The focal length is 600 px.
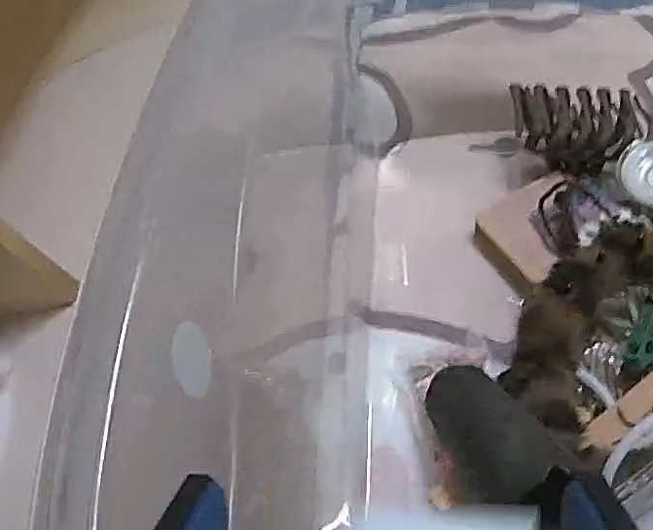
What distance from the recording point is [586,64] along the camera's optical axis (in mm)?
418

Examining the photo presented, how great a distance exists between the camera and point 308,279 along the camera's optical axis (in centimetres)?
36.4

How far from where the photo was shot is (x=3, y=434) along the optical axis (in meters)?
0.38

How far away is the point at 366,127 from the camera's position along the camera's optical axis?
434 millimetres

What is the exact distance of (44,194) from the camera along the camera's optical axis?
1.695ft

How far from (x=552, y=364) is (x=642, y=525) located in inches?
3.39

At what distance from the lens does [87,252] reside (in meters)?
0.44

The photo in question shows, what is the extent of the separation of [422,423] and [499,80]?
27.2 cm

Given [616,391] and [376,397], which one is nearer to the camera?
[616,391]

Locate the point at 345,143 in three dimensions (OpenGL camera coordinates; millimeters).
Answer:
(13, 89, -429)

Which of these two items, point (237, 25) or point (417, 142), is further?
point (417, 142)

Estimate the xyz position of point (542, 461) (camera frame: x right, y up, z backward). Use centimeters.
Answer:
(7.7, -6.9, -19.5)

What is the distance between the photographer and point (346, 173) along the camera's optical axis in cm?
41.4

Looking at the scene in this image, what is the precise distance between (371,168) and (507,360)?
0.17 meters

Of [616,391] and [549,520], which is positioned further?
[616,391]

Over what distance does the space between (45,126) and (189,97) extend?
0.52 m

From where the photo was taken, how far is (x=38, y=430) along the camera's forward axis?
0.37m

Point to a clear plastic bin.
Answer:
(163, 269)
